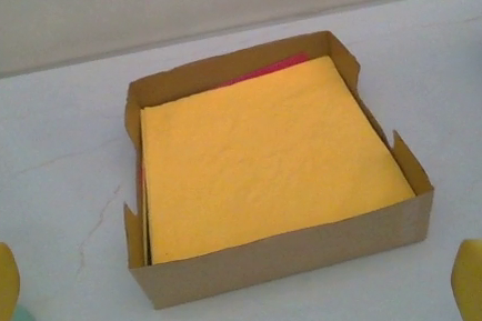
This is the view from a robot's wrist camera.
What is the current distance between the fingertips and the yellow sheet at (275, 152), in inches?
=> 11.2 in
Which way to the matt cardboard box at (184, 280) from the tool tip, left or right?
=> left
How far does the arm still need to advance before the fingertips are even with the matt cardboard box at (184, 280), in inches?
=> 5.5 in
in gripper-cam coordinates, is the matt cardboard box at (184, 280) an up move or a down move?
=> down
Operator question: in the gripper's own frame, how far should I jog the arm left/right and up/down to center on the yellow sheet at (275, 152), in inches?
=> 1.6 in to the right, then 5.1 in down
